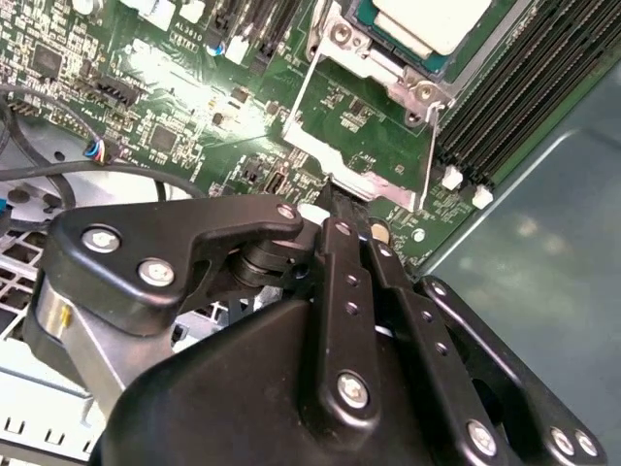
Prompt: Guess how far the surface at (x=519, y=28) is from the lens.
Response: The range from the camera to the surface at (x=519, y=28) is 164 mm.

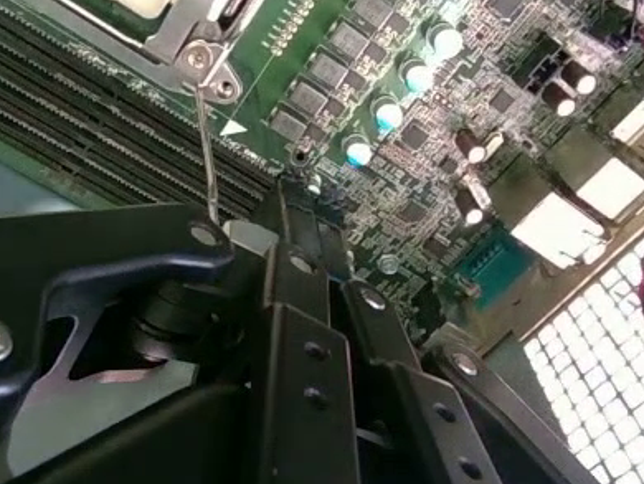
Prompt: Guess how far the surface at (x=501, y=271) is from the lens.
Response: The range from the camera to the surface at (x=501, y=271) is 230 mm.

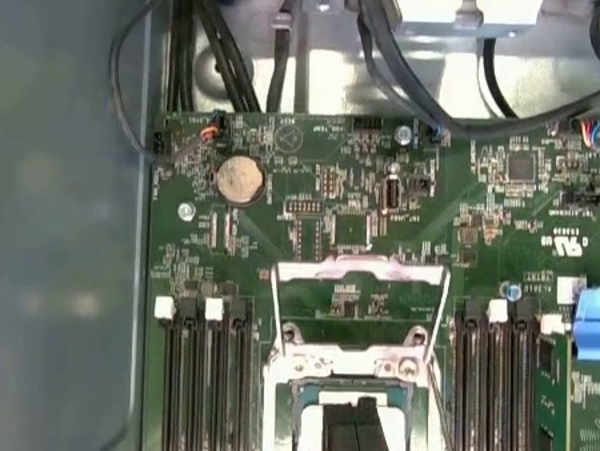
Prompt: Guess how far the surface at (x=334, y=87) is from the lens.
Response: The range from the camera to the surface at (x=334, y=87) is 246 mm.

